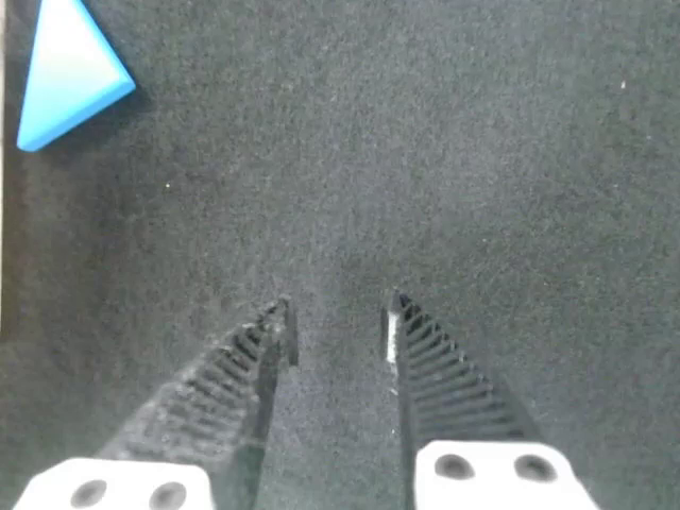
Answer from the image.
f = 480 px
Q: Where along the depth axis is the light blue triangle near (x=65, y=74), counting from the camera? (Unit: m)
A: 0.128
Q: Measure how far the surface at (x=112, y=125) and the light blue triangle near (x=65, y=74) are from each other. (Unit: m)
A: 0.017
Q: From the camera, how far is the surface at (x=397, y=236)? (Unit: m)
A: 0.141
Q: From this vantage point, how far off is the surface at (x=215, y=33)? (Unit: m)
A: 0.133
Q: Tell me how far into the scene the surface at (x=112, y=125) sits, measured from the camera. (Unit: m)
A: 0.136
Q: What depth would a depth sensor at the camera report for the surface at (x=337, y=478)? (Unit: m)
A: 0.151
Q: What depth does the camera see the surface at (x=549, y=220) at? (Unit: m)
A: 0.141
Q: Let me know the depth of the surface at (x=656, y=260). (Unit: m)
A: 0.143
